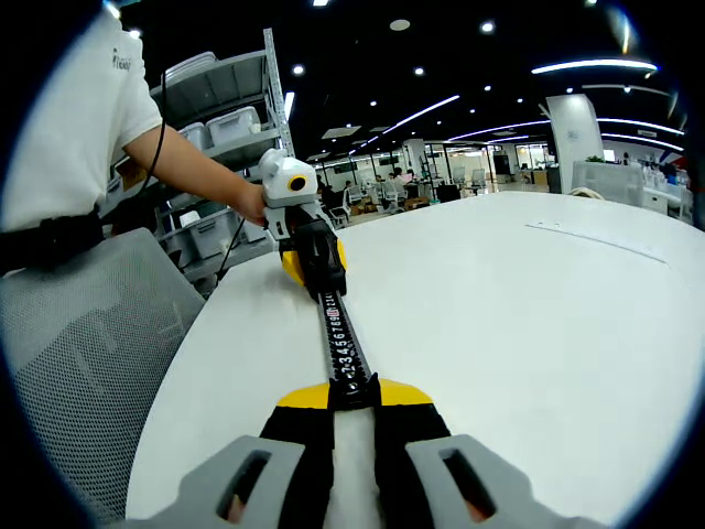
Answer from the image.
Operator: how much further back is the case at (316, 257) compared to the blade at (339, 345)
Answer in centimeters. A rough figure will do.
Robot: The offset in depth of the case at (316, 257) relative to the blade at (339, 345) is 9 cm.
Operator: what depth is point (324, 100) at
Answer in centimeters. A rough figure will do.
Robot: The distance from the camera to point (324, 100) is 339 cm.
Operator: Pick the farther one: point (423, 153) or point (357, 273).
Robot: For point (423, 153) versus point (357, 273), the deeper object is point (423, 153).
